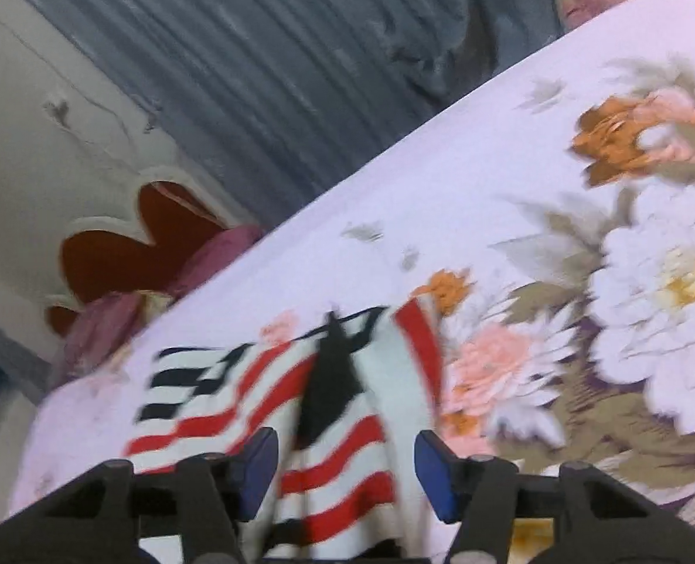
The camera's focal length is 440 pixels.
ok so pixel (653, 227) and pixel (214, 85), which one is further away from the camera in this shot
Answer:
pixel (214, 85)
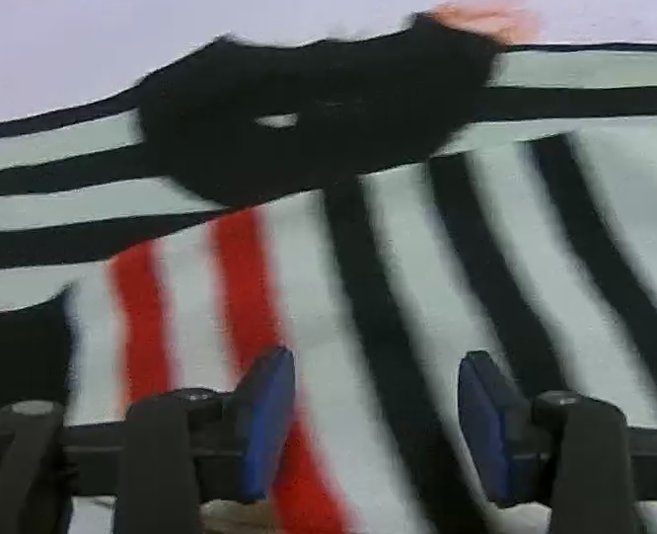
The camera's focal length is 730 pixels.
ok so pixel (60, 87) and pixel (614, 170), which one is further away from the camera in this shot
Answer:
pixel (60, 87)
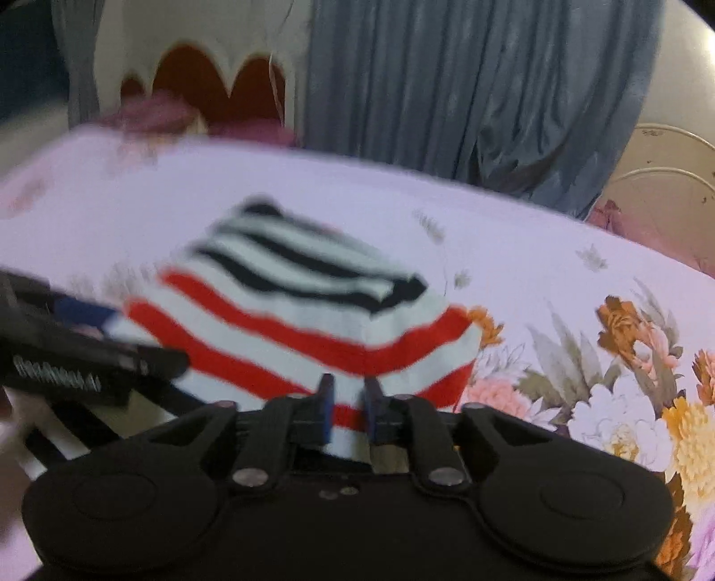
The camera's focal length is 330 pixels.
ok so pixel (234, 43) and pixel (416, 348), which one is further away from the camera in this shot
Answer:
pixel (234, 43)
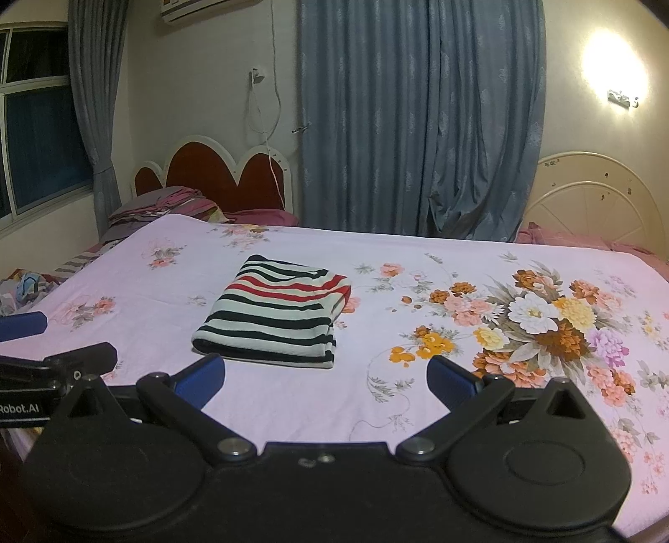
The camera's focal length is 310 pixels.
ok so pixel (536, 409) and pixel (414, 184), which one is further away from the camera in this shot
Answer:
pixel (414, 184)
